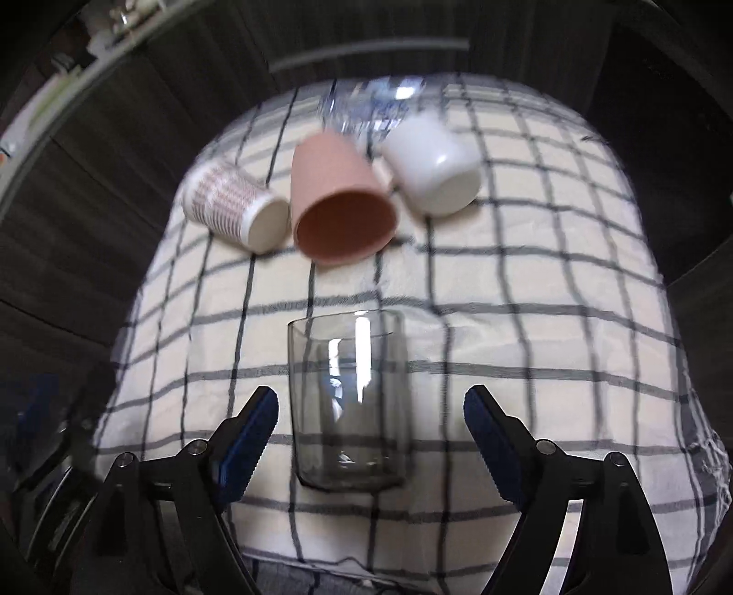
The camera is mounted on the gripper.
Q: Check: the spot at pixel <476, 85> nearer than 11 centimeters to camera?
[A] Yes
[B] No
A: [B]
Q: What's the z-distance of the spot at pixel <460, 367> from the camera?
[A] 57 centimeters
[B] 99 centimeters
[C] 18 centimeters
[D] 32 centimeters
A: [C]
Q: From this vantage point, how far off is the spot at pixel <245, 377>?
[A] 40 centimeters
[B] 21 centimeters
A: [B]
Q: Compute the depth of the spot at pixel <292, 419> in camera coordinates.
[A] 9 centimeters
[B] 18 centimeters
[C] 73 centimeters
[D] 37 centimeters
A: [B]
